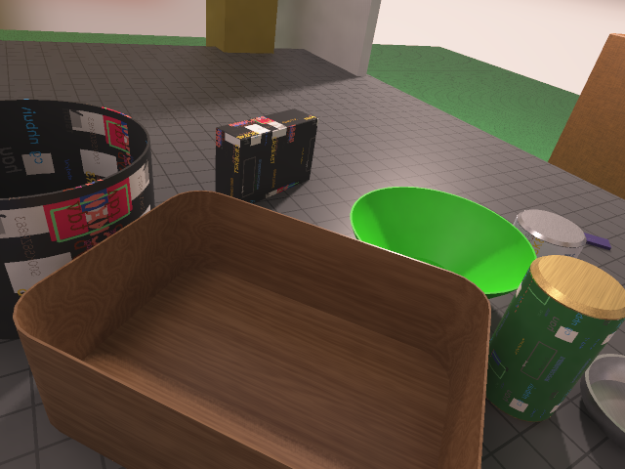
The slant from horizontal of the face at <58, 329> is 90 deg.
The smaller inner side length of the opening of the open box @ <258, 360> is 19 centimetres.
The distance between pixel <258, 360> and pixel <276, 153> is 29 centimetres.
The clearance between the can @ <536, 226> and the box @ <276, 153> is 29 centimetres.
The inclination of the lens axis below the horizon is 34 deg.
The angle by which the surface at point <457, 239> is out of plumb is 47 deg.
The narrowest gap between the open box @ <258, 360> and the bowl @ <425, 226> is 1 centimetre.
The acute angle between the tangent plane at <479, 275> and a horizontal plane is 41 deg.
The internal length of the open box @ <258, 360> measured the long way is 27 centimetres.
